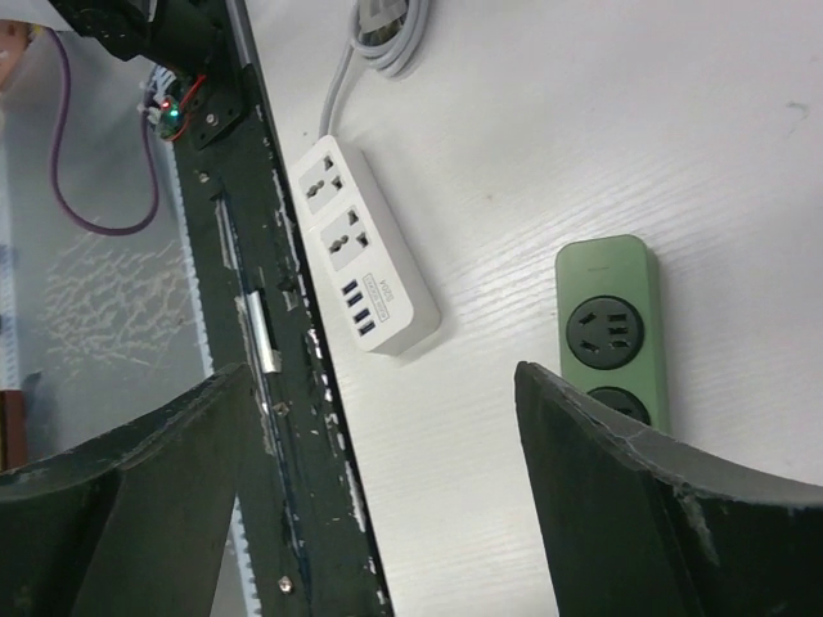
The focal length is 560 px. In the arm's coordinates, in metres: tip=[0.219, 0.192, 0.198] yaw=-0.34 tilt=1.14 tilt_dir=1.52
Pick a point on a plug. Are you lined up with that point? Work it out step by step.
Plug: pixel (356, 247)
Spot straight below the gripper: (567, 390)
Offset right in the image ≈ -0.123 m
Offset up in the image ≈ 0.094 m
Image right, in the arm's axes = (cos(yaw), sin(yaw)) = (cos(-0.34), sin(-0.34)) = (0.943, -0.333)
Image up, in the arm's axes = (-sin(yaw), cos(yaw)) = (0.333, 0.943)
Move = offset right * image right + offset up * image up = -0.123 * (0.943, -0.333) + 0.094 * (0.333, 0.943) = (-0.085, 0.130) m
Target = tip + move = (0.219, 0.192) + (-0.085, 0.130) = (0.134, 0.322) m
Length of the move = sqrt((-0.085)^2 + 0.130^2) = 0.155 m
Lined up (within 0.02 m)? 0.155 >= 0.02, so no
